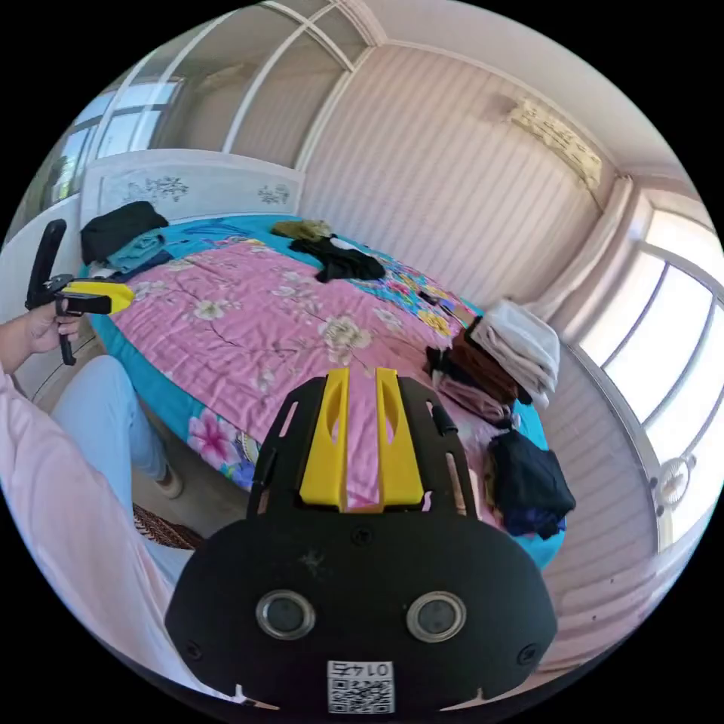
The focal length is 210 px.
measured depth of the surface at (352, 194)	152.0cm.
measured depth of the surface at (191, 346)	37.4cm.
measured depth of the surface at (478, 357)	52.0cm.
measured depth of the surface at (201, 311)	45.1cm.
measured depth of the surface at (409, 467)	6.6cm.
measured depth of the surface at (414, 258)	171.2cm.
